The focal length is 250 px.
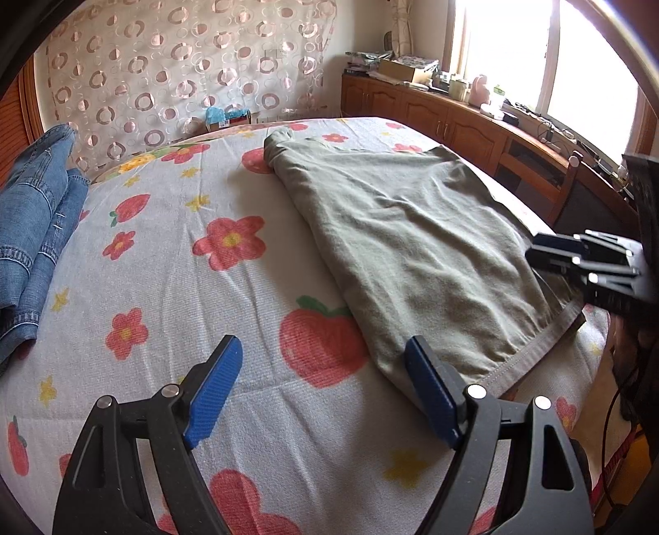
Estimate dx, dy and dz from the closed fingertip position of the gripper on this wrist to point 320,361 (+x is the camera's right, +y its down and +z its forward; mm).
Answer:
(-1, 5, -18)

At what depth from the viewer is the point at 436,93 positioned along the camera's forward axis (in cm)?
112.0

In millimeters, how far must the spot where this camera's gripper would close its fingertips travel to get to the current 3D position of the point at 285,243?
68

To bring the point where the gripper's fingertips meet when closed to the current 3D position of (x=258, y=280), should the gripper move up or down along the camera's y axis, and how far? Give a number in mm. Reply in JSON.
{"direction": "up", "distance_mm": 32}

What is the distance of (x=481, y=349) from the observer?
113 millimetres

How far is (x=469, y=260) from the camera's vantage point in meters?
0.15

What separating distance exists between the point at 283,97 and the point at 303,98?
159mm

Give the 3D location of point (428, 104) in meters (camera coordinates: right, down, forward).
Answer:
(0.599, -0.967, 1.100)

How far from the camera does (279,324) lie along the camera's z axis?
124 mm

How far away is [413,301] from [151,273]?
16.2cm

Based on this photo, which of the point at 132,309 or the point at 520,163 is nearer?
the point at 132,309

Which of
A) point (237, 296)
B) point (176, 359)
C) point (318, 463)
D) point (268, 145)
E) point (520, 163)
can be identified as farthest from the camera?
point (520, 163)

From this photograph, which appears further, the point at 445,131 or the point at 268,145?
the point at 445,131

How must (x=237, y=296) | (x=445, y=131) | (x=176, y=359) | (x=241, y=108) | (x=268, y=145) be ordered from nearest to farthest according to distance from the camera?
(x=176, y=359) → (x=237, y=296) → (x=268, y=145) → (x=445, y=131) → (x=241, y=108)

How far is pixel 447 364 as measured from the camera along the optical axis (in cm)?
8.7

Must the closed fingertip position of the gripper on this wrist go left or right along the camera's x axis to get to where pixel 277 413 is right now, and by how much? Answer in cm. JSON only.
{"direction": "left", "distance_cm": 1.9}

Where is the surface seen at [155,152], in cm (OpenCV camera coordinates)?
(-80.9, -59.9, 92.7)

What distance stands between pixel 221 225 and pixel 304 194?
2.53 inches

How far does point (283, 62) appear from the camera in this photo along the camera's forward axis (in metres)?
1.32

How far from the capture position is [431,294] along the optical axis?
134 mm

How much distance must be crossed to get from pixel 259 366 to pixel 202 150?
10.75 inches

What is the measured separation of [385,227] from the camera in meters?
0.16

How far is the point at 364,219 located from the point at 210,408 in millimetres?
142

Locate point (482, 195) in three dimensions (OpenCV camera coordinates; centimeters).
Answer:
(15.9, -8.0, 20.8)

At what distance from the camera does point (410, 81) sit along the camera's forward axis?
1.17 m

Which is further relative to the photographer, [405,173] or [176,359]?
[405,173]

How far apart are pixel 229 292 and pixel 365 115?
189.2 cm
